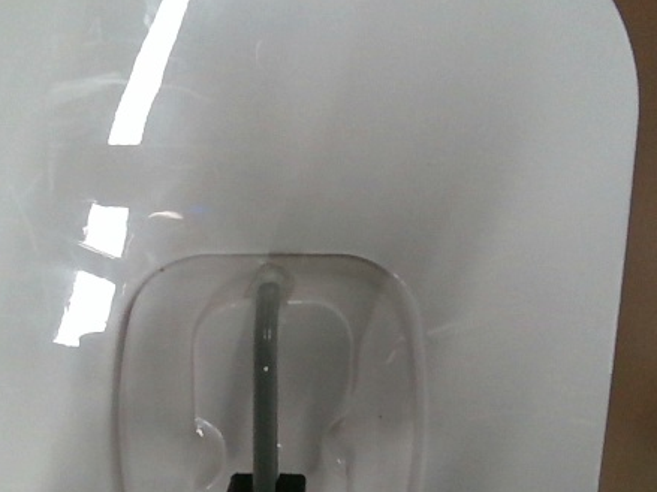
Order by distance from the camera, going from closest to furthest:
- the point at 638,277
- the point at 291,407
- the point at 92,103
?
the point at 92,103 → the point at 291,407 → the point at 638,277

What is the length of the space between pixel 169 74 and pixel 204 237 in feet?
0.17

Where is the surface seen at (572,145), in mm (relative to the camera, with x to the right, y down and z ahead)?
(77, -31, 189)

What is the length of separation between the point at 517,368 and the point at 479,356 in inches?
0.53

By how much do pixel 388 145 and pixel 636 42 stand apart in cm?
39.8

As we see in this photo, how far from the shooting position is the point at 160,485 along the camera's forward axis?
192mm

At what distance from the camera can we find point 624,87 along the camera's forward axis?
0.606 ft

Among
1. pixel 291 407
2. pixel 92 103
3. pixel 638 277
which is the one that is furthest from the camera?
pixel 638 277

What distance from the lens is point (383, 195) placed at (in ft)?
0.64

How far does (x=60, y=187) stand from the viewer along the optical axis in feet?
0.59

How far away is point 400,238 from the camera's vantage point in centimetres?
19.8

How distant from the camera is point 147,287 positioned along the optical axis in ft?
0.62

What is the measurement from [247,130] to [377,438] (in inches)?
4.51

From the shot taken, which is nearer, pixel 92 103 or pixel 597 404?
pixel 92 103

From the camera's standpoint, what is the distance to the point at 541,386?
200mm

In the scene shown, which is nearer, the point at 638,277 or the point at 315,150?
the point at 315,150

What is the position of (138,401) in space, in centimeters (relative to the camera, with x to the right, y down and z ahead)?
(-6.5, 5.3, 19.1)

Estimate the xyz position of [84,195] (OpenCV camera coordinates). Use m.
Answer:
(-0.077, -0.016, 0.181)

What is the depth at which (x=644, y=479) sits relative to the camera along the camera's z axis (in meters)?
0.56

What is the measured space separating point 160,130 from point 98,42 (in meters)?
0.03

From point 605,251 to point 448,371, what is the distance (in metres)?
0.07

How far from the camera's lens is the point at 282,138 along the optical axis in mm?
189
